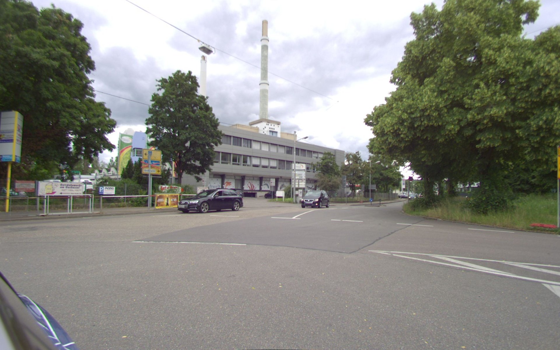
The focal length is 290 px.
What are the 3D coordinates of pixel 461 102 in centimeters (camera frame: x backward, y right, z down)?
(-1563, 997, -373)

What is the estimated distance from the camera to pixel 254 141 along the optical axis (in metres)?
57.5

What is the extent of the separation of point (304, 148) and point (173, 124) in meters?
46.6

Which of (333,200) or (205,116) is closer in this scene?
(205,116)

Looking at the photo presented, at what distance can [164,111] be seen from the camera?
77.9 feet

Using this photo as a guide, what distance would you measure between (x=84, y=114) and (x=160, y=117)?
527cm

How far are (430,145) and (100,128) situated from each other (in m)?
21.2

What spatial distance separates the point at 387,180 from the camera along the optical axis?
7493 cm

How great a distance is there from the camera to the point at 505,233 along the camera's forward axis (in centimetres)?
1090

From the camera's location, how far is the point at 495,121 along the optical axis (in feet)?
46.0

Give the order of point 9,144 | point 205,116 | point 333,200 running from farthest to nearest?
point 333,200 > point 205,116 > point 9,144

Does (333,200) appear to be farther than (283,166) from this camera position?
No

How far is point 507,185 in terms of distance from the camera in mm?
16104

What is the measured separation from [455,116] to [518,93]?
8.37 ft

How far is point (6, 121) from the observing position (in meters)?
15.0

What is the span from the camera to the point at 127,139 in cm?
3476

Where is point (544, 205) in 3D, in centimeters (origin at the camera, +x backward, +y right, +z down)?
(-2283, 2113, 238)

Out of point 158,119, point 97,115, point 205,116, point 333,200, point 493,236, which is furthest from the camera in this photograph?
point 333,200

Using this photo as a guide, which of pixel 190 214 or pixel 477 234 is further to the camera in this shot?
pixel 190 214

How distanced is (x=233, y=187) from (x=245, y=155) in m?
6.61

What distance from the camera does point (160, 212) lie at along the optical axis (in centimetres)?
1739

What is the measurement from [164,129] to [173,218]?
52.4ft

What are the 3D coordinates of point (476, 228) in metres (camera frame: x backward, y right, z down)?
(-12.24, 8.44, 2.23)
